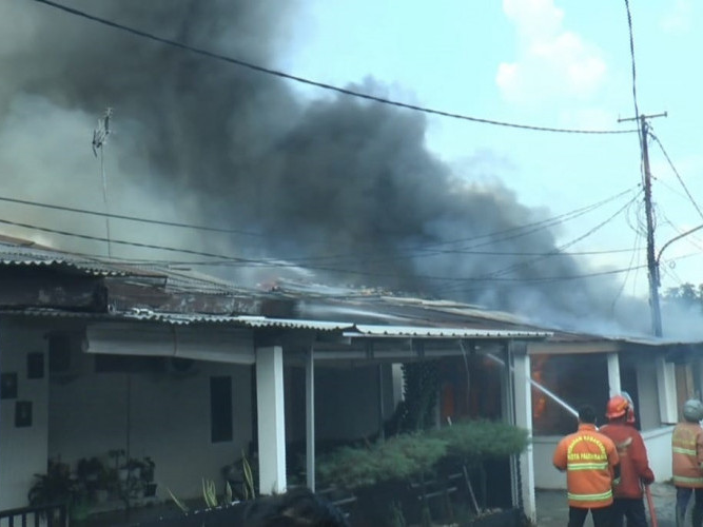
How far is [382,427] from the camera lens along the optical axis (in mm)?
10682

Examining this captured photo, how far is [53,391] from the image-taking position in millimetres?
9429

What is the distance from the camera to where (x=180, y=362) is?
35.2ft

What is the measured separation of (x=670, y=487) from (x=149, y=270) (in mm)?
9126

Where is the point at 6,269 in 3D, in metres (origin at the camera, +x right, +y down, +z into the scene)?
(-2.34, 0.04, 6.12)

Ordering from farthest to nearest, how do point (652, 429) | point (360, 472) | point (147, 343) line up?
point (652, 429) > point (360, 472) > point (147, 343)

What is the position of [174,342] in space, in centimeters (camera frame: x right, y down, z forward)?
(-150, 66, 764)

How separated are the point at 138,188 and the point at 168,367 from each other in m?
11.6

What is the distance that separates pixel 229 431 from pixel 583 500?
5.10 metres

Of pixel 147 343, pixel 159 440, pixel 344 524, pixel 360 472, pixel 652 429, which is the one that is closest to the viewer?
pixel 344 524

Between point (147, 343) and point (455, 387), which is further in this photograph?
point (455, 387)

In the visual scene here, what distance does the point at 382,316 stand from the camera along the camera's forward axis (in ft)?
40.6

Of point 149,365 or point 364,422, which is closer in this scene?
point 149,365

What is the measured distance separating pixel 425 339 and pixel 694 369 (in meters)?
13.5

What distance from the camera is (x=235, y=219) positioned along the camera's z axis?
22267 mm

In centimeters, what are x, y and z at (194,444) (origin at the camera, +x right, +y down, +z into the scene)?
(-189, 217, 1085)

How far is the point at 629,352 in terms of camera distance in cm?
1573

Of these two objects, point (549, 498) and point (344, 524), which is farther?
point (549, 498)

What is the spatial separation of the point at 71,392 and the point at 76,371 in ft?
0.78

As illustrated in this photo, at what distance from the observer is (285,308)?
1099 cm

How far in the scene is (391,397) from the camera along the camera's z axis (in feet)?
45.6

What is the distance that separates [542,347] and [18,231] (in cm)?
1217

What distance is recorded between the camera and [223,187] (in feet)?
75.5
